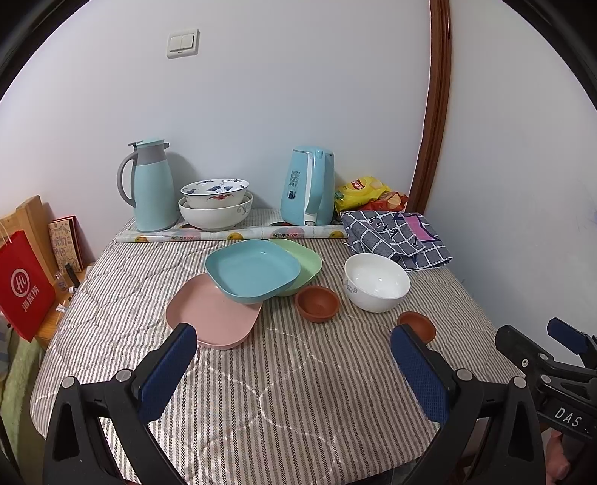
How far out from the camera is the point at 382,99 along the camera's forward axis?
609 millimetres

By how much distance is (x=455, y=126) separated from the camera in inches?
22.02

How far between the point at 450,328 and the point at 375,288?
176 millimetres

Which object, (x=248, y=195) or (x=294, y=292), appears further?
(x=248, y=195)

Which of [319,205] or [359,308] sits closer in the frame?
[359,308]

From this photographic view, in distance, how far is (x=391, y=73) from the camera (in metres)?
0.563

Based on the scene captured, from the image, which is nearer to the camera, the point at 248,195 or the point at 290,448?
the point at 290,448

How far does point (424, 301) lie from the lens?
0.410 meters

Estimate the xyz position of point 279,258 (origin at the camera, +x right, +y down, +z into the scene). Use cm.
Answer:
(-3.3, 2.8, 41.0)

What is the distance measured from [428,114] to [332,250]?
608 millimetres

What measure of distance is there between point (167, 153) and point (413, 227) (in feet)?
2.374

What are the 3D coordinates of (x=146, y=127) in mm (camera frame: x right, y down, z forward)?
(-439, -347, 510)

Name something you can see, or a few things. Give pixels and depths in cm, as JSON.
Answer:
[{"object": "striped table", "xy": [260, 393], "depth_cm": 24.1}]

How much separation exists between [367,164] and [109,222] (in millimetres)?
906

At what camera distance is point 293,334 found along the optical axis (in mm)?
326

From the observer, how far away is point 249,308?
13.53 inches

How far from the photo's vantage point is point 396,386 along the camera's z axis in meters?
0.256

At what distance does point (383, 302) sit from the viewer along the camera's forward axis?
333 millimetres
